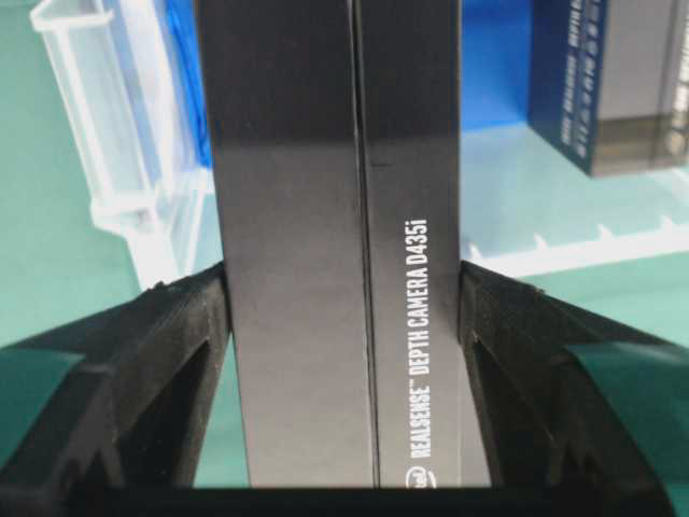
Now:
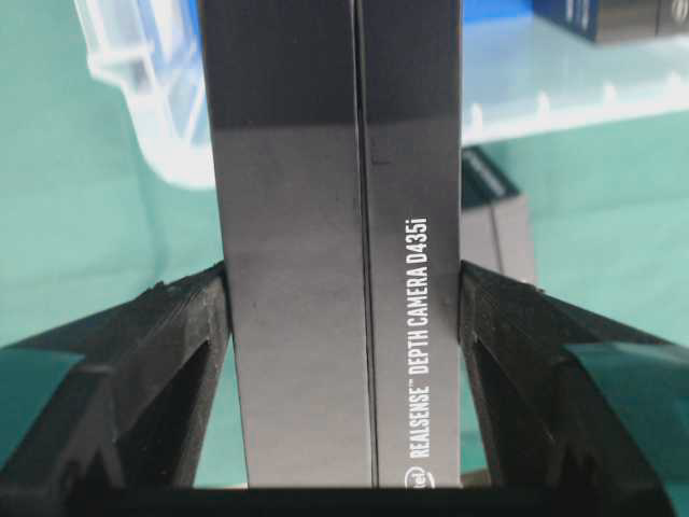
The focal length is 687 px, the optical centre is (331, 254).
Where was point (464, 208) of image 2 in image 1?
hidden
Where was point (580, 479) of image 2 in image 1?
on the gripper
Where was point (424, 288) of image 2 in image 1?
moved
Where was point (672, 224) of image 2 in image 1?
[658, 317]
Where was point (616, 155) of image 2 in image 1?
hidden
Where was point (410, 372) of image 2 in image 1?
moved
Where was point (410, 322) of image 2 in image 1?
moved
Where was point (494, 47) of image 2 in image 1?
[491, 165]
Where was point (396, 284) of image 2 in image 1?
moved
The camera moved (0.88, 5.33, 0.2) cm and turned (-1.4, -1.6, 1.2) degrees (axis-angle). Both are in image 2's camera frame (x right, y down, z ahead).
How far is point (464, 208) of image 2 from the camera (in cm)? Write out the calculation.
Same point in image 1: hidden, so can't triangulate
Estimated depth ≈ 40.4 cm
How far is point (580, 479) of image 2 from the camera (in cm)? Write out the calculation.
Same point in image 1: it moves with the camera, so can't triangulate
Estimated depth ≈ 9.2 cm
